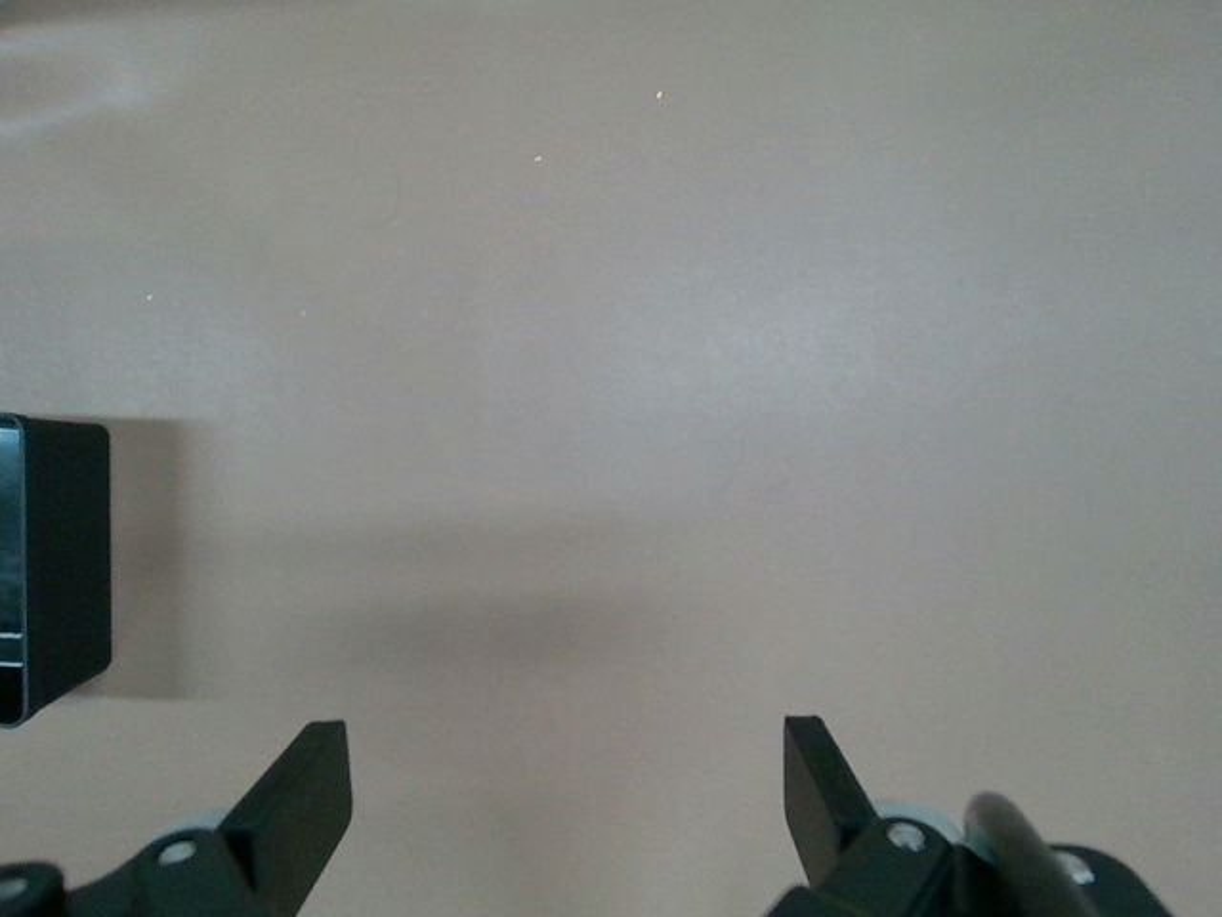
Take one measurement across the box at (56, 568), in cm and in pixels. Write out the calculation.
Actual size ≈ 22.5 cm
Edge pixels: (56, 421), (56, 700)
Size in the image = 700 − 421 = 279 px
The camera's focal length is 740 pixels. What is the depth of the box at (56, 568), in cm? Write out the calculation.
Depth = focal length × actual size ÷ size in the image = 740 × 22.5 ÷ 279 = 59.7 cm
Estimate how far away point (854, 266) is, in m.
0.608
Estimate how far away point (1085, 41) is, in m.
0.587
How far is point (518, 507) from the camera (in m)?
0.636
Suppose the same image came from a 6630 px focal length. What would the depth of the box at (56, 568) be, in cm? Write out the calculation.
Depth = focal length × actual size ÷ size in the image = 6630 × 22.5 ÷ 279 = 534.7 cm
